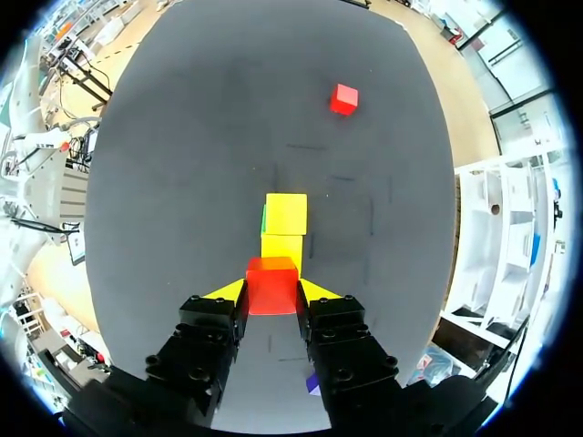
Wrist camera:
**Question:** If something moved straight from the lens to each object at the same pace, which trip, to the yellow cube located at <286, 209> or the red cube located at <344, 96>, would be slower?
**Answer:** the red cube

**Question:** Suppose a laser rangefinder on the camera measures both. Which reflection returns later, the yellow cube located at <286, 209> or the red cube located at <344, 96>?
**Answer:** the red cube

